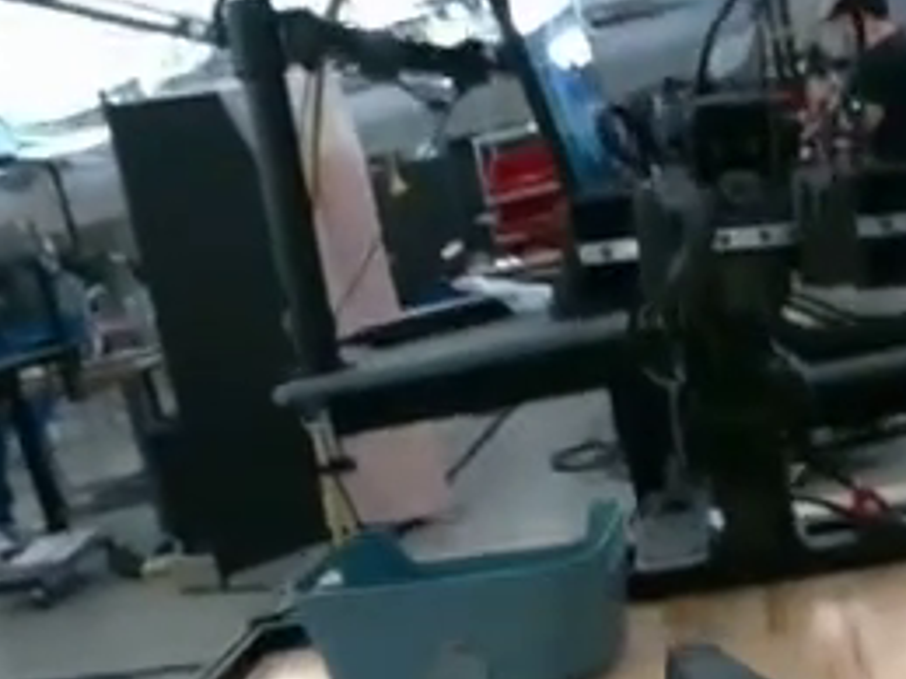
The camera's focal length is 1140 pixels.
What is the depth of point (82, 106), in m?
4.97
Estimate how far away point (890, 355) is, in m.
1.08
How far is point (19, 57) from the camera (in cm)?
490.1
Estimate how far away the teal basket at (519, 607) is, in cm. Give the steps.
Real span: about 19.4 cm
Edge pixels: (304, 631), (623, 590)
Span in pixels = sqrt((623 - 304)^2 + (631 - 590)^2) = 322 px
Distance from the camera = focal length * real span / span in pixels = 1140 * 19.4 / 322 = 68.7 cm
